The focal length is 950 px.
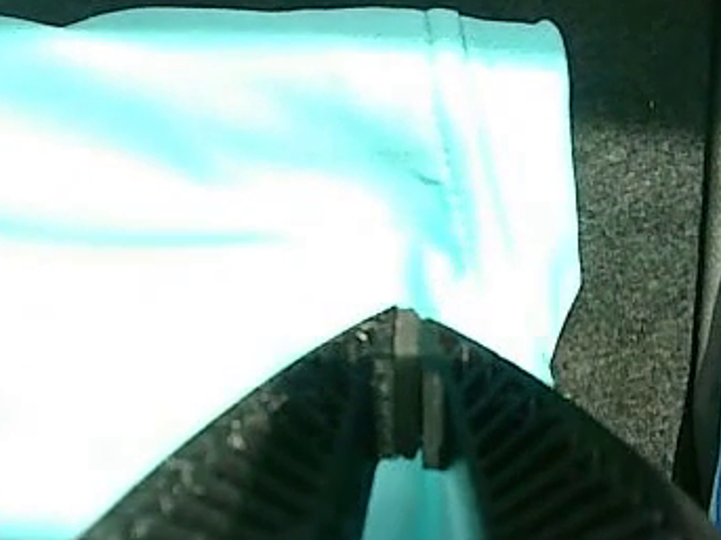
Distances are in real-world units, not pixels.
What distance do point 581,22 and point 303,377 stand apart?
0.113m

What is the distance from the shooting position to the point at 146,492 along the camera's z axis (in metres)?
0.099

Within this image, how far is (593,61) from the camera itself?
0.648ft

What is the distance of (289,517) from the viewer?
0.317ft

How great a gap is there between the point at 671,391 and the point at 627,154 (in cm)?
5.4

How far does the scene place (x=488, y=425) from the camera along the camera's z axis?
11.0 centimetres

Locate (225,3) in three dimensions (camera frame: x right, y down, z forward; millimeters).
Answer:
(-29, -57, 203)

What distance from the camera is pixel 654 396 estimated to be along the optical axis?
0.209 metres

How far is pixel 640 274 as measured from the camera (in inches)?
8.06

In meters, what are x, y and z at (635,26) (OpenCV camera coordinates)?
(0.058, -0.052, 0.195)

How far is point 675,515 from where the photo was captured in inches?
3.65

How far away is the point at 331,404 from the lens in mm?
116

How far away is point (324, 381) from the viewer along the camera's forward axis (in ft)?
0.396

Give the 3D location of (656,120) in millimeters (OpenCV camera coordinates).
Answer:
(64, -32, 198)
